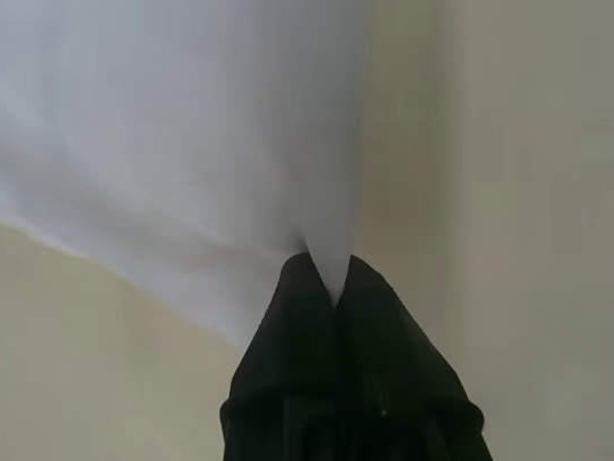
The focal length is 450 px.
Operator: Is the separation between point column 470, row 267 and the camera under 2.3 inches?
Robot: No.
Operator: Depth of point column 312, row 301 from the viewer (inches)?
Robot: 2.7 inches.
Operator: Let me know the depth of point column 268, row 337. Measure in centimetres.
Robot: 6.7 centimetres.
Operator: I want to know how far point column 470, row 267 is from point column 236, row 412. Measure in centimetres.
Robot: 8.5 centimetres.
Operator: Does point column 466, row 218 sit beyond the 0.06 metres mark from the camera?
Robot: Yes.
